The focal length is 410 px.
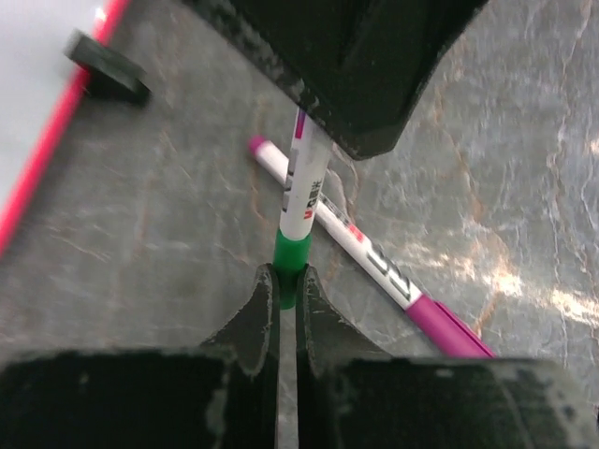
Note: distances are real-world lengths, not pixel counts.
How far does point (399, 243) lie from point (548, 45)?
0.12 metres

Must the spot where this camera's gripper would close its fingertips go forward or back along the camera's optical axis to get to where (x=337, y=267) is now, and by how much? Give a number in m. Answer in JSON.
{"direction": "forward", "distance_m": 0.026}

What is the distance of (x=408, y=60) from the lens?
0.08 metres

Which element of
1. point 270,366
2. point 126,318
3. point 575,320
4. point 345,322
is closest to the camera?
point 270,366

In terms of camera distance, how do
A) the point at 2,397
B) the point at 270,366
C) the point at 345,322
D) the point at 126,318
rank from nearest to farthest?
the point at 2,397, the point at 270,366, the point at 345,322, the point at 126,318

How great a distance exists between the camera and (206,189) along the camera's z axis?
192 millimetres

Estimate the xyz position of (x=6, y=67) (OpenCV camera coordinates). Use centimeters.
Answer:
(-12.8, -6.8, 17.4)

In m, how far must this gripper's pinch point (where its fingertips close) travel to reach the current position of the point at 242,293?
0.04

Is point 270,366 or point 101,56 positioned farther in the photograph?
point 101,56

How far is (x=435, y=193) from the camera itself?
7.05 inches

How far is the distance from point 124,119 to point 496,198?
0.601 ft

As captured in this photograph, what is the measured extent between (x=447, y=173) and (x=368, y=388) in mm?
163

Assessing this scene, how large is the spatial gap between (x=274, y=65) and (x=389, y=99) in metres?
0.04

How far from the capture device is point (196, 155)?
19.7 cm

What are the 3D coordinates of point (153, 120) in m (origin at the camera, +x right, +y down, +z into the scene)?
(-0.074, -0.053, 0.205)

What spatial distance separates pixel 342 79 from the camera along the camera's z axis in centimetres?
7.2

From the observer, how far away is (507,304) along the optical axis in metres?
0.16

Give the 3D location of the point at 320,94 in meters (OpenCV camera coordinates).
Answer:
(0.004, -0.023, 0.071)

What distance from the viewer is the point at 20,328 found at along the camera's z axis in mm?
183

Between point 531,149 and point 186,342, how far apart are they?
0.17 metres

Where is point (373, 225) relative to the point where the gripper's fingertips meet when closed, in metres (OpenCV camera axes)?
(0.036, -0.018, 0.029)

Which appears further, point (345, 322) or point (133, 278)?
point (133, 278)

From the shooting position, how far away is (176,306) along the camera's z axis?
0.18 m

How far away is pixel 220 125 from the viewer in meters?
0.20

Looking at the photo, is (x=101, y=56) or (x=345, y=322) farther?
(x=101, y=56)

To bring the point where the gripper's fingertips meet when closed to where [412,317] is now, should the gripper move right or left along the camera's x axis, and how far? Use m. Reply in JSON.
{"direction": "right", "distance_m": 0.048}

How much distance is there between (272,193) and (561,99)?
13.8cm
